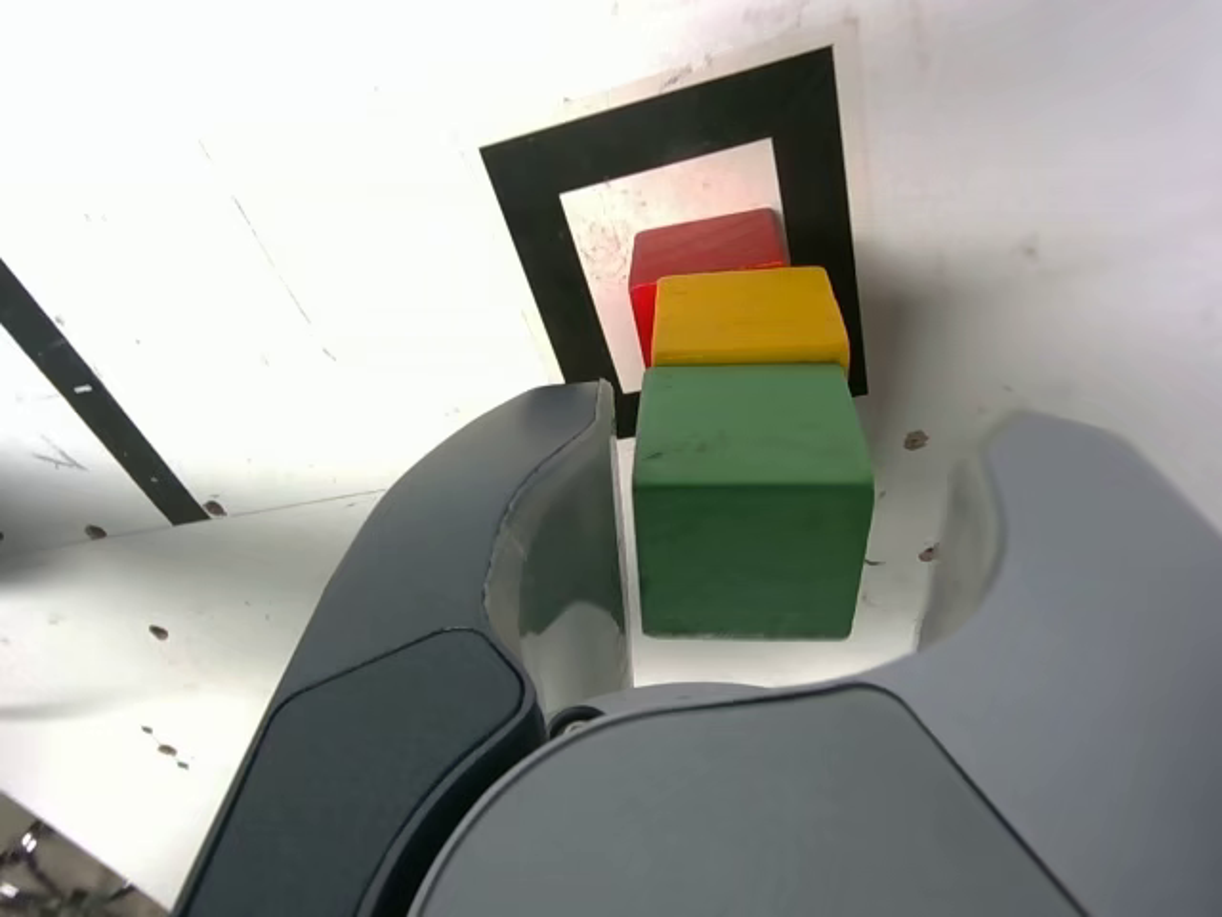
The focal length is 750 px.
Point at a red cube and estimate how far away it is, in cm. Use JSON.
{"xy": [707, 249], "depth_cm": 19.9}
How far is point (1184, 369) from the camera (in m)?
0.231
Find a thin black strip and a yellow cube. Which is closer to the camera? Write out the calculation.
Thin black strip: pixel (96, 402), depth: about 28.0 cm
Yellow cube: pixel (749, 319), depth: about 16.1 cm
Depths: 16.1 < 28.0
Closer to the camera: yellow cube
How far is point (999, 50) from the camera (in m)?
0.184
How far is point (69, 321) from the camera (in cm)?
26.0
